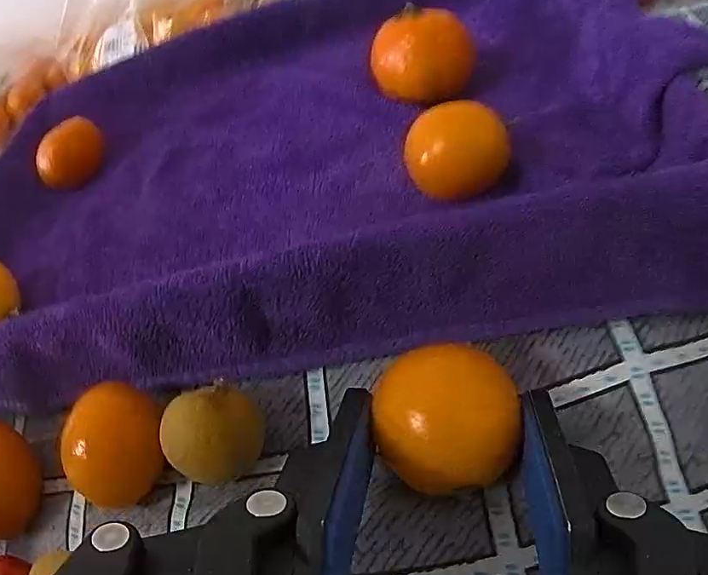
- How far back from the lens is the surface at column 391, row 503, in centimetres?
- About 11.7 centimetres.
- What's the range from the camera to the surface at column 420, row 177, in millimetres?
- I'd say 163 millimetres.
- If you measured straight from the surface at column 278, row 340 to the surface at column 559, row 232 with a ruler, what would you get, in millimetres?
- It's about 79 millimetres.
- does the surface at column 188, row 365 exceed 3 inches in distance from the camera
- yes
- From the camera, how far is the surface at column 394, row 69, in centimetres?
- About 19.8 centimetres.
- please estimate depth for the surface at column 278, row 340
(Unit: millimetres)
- Somewhere near 142 millimetres.
